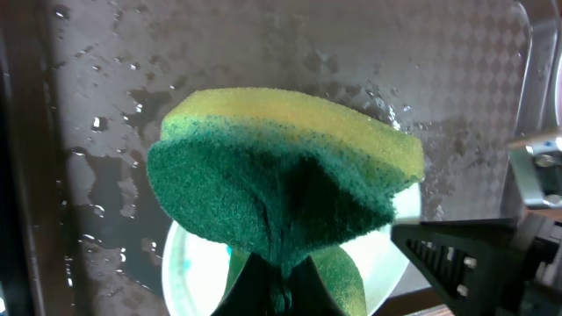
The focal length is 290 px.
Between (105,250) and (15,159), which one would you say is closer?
(15,159)

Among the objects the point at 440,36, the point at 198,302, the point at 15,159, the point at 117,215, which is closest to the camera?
the point at 15,159

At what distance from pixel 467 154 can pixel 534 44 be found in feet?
0.400

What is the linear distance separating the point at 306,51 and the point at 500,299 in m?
0.193

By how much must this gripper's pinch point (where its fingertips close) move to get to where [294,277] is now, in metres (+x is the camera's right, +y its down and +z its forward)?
(0.004, -0.003, -0.022)

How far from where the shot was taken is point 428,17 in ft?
0.735

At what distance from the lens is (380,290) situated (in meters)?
0.243

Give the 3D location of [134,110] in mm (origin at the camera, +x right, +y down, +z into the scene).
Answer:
(-86, -29, 167)

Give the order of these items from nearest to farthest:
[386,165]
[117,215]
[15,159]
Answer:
[386,165] < [15,159] < [117,215]

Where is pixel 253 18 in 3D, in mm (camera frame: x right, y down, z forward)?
(-18, -89, 179)

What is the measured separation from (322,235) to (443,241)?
5.90 inches

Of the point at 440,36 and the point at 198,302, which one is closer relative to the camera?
the point at 198,302

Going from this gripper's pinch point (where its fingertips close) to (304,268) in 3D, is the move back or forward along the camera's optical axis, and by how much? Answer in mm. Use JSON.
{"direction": "back", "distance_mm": 20}

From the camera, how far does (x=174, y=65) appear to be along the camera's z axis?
0.170 meters

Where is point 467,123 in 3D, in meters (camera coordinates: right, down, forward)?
(0.171, -0.033, 0.260)

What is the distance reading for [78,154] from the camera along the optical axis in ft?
0.531

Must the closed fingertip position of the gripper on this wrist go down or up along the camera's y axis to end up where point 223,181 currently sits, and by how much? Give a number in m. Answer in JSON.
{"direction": "up", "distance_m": 0.027}

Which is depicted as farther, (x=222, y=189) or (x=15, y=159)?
(x=15, y=159)

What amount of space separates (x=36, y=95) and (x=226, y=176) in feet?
0.455

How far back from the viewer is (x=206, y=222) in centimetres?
8.6

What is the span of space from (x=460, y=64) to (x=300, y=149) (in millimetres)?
240

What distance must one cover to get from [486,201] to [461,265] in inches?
5.60

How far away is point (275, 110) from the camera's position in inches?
3.05

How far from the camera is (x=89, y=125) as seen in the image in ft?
0.528

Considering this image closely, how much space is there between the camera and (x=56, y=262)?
0.541 ft

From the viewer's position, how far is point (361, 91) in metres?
0.216

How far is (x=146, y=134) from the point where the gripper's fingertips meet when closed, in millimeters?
121
